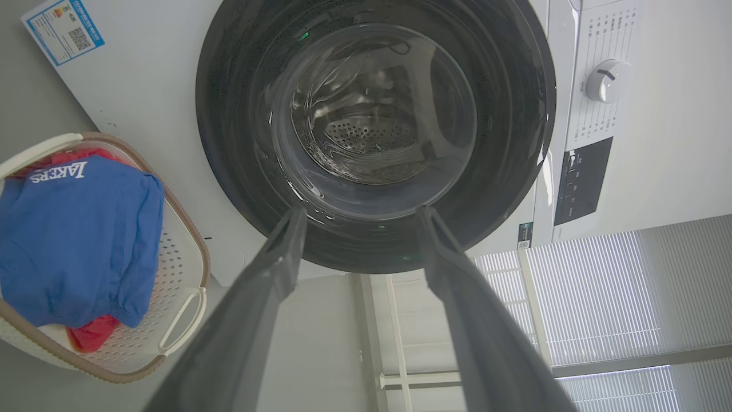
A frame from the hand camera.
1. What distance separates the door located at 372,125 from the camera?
~478 mm
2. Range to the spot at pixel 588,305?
~1864 mm
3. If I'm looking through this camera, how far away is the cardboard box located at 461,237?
can't see any cardboard box
